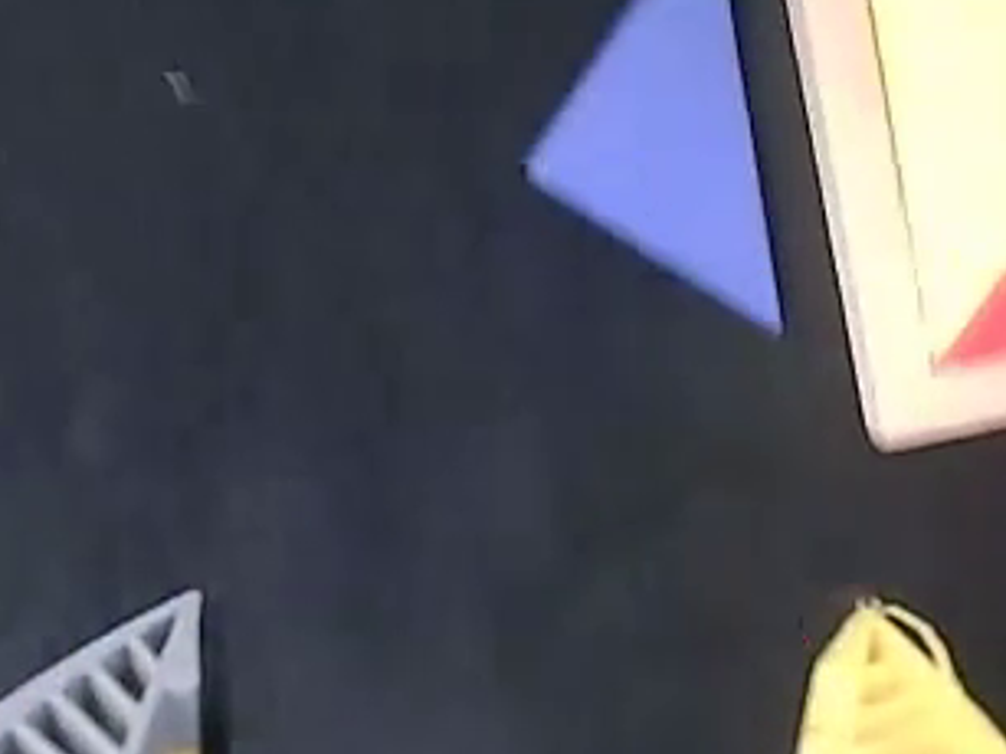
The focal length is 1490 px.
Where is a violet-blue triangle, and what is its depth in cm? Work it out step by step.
Location: (679, 136)
Edges: (532, 149), (749, 114)
Size in the image = √((749 − 532)² + (149 − 114)²) = 220 px
Physical size ≈ 3.3 cm
Depth = focal length × physical size / size in the image = 1490 × 3.3 / 220 = 22.4 cm
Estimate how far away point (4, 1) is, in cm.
23.4
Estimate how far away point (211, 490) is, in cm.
25.0
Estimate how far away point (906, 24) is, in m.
0.221
